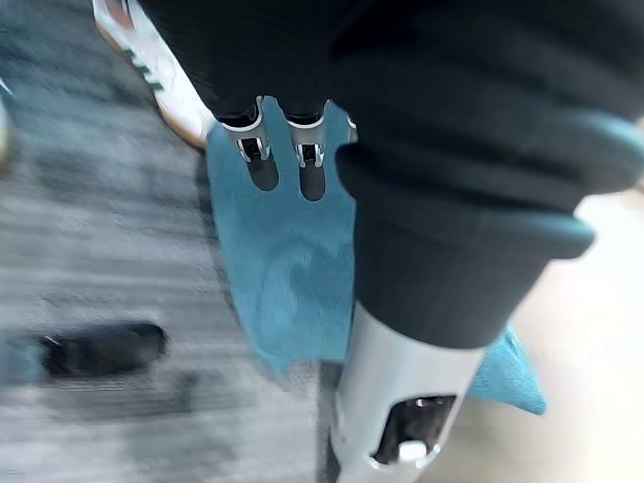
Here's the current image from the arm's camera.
Q: In terms of depth, which comes first from the camera: the point at [377, 239] or the point at [222, 119]?
A: the point at [377, 239]
Q: The point at [170, 378] — depth?
A: I'd estimate 18.2 inches.
Q: depth from camera for the point at [410, 53]
A: Close to 1.9 inches.
Q: What distance separates the point at [438, 426] from the camera?
A: Close to 2.7 inches.
Q: Estimate how far from the lens the point at [145, 130] is.
A: Its depth is about 20.7 inches.
Q: How far is the point at [304, 409] from me, looking through this camera?
A: 20.5 inches, roughly.
